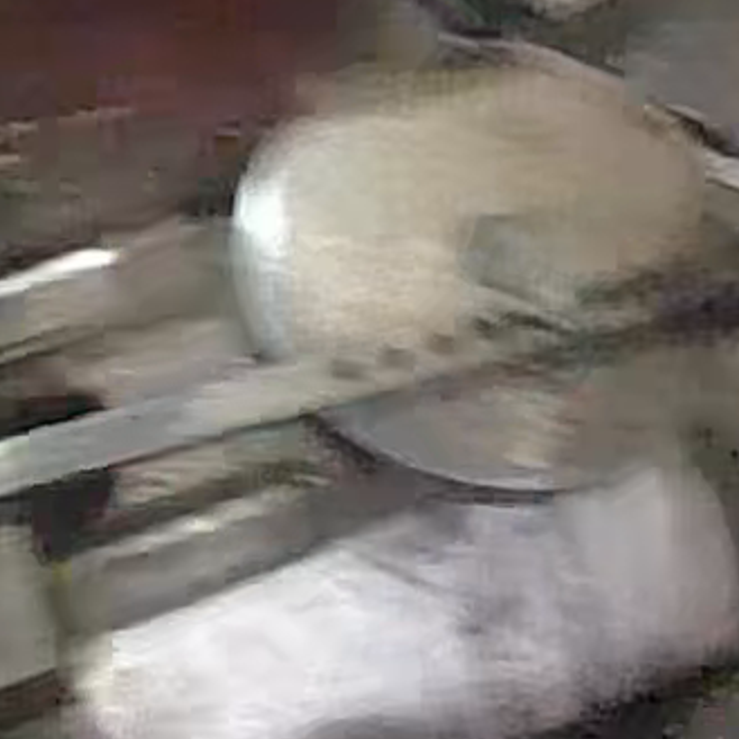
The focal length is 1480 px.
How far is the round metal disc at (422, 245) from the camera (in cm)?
57.2
